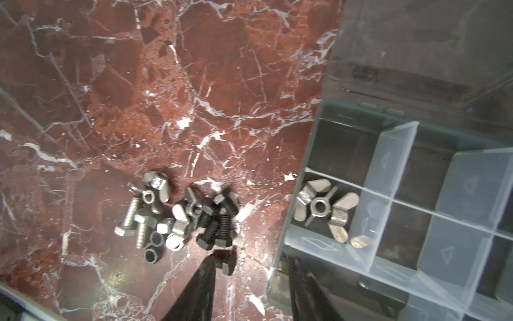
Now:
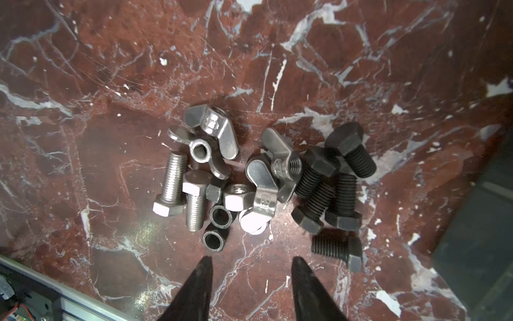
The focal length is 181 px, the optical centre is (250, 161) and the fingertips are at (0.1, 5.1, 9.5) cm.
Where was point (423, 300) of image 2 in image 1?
[275, 301]
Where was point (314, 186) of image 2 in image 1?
[208, 221]
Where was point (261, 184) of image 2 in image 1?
[179, 218]
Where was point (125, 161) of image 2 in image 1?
[104, 199]
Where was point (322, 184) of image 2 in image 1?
[212, 220]
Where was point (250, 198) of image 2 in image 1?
[171, 226]
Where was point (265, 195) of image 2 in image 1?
[180, 224]
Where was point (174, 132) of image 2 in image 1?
[135, 185]
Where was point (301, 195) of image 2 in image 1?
[202, 226]
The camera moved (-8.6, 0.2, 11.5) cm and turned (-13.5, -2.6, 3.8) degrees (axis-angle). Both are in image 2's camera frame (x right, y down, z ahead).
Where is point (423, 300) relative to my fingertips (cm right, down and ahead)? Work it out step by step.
Same point in image 1: (275, 301)
Lens distortion: small
Corrected for the turn = (275, 301) rotated by (13.5, 2.6, -3.8) degrees = (286, 241)
Disparity in x = 286 − 423 = -137 px
Pixels from centre = 286 − 250 = 36 px
Depth = (focal length × move right − pixels from centre × move ahead) ÷ disparity = (181 × (-8.6) − 36 × 11.5) ÷ (-137) = (-1556.6 − 414) ÷ (-137) = -1970.6 ÷ (-137) = 14.4 cm
Right of the camera ≈ 13.8 cm
Down from the camera ≈ 10.4 cm
From the fingertips = (right, down, depth) − fingertips = (13.8, 10.4, 14.4) − (0.1, 5.1, 9.5) = (13.7, 5.3, 4.9) cm
Would the fingertips close on that exact spot? no
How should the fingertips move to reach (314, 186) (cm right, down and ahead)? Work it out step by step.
Same point in image 1: (208, 221)
Lens distortion: small
Corrected for the turn = (208, 221) rotated by (13.5, 2.6, -3.8) degrees = (221, 178)
Disparity in x = 221 − 314 = -93 px
Pixels from centre = 221 − 250 = -29 px
Depth = (focal length × move right − pixels from centre × move ahead) ÷ disparity = (181 × (-8.6) − (-29) × 11.5) ÷ (-93) = (-1556.6 − (-333.5)) ÷ (-93) = -1223.1 ÷ (-93) = 13.2 cm
Right of the camera = (x − centre x) × depth ÷ focal length = (314 − 250) × 13.2 ÷ 181 = 4.7 cm
Down from the camera = (y − centre y) × depth ÷ focal length = (186 − 161) × 13.2 ÷ 181 = 1.8 cm
From the fingertips = (right, down, depth) − fingertips = (4.7, 1.8, 13.2) − (0.1, 5.1, 9.5) = (4.6, -3.3, 3.7) cm
Would the fingertips close on that exact spot? no
